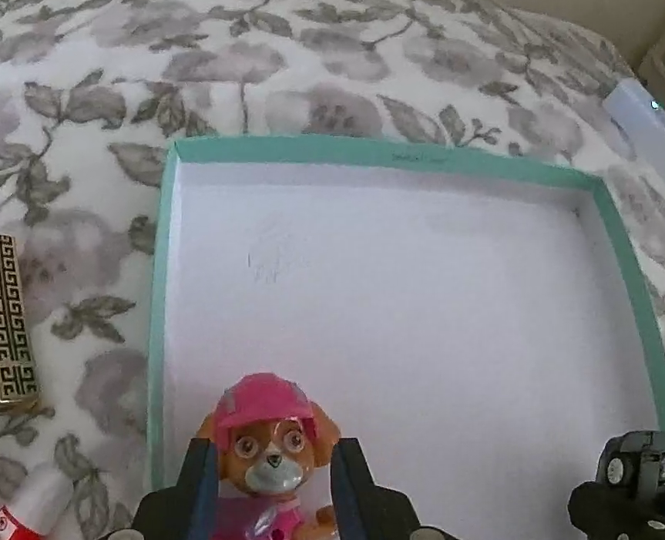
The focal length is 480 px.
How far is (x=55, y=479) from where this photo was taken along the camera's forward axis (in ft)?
0.442

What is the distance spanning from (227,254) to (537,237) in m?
0.162

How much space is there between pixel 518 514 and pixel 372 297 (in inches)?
4.45

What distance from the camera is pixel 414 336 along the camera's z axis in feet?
0.649

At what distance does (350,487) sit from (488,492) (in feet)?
0.362

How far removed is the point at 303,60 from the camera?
0.277 meters

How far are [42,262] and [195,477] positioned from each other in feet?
0.478

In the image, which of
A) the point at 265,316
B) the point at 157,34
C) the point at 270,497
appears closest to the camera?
the point at 270,497

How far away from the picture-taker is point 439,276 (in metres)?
0.215

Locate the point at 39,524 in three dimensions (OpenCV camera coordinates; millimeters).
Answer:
(-101, 87, 123)

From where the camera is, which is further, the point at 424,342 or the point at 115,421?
the point at 424,342

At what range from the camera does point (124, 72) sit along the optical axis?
0.816 feet

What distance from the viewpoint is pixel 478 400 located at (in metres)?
0.190

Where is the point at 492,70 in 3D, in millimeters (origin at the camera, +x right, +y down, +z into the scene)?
(122, -150, 318)

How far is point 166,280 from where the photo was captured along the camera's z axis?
0.534 ft

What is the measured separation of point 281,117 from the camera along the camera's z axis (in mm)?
246

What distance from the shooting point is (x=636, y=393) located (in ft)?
0.674

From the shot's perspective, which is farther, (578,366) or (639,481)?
(578,366)

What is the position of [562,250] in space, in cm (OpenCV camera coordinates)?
(12.8, -1.4, 24.1)

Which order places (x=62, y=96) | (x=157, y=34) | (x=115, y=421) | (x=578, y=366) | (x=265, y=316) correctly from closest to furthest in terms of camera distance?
(x=115, y=421), (x=265, y=316), (x=578, y=366), (x=62, y=96), (x=157, y=34)

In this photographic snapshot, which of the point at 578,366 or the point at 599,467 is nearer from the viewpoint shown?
the point at 599,467

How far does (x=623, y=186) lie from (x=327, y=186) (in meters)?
0.225

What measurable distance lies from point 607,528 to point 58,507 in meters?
0.208
